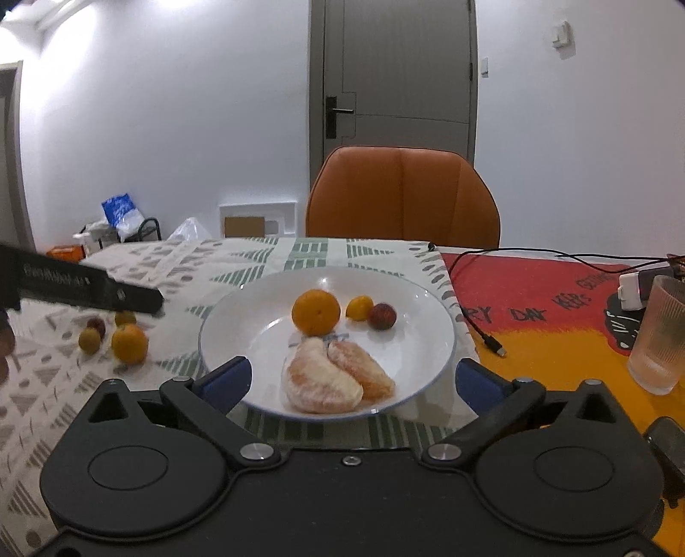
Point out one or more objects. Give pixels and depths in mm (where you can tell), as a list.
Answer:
- white charger (632,291)
- ribbed glass (659,339)
- dark red fruit (382,316): 295 mm
- orange chair (403,197): 790 mm
- black cable (488,339)
- small yellow fruit (358,307): 302 mm

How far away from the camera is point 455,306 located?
31.0 centimetres

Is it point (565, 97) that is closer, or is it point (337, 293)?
point (337, 293)

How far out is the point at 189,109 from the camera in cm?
147.3

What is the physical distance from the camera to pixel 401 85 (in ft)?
4.70

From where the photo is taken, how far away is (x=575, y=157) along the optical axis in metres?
0.73

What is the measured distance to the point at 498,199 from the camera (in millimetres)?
1331

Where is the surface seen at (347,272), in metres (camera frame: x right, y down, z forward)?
(-0.004, -0.011, 0.342)

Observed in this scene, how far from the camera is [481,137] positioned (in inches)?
57.33

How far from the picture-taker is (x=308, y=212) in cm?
69.9

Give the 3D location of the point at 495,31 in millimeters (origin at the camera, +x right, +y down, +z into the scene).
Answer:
(683, -1188, 1043)

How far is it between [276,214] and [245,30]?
3.653ft

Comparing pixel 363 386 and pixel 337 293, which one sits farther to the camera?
pixel 337 293

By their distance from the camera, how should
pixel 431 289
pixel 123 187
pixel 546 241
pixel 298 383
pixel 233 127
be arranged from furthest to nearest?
pixel 123 187 > pixel 233 127 > pixel 546 241 > pixel 431 289 > pixel 298 383

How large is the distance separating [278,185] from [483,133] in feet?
3.71

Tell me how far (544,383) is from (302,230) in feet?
5.36

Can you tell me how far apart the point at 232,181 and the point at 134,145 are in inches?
30.25

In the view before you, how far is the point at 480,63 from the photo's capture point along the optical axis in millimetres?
1296
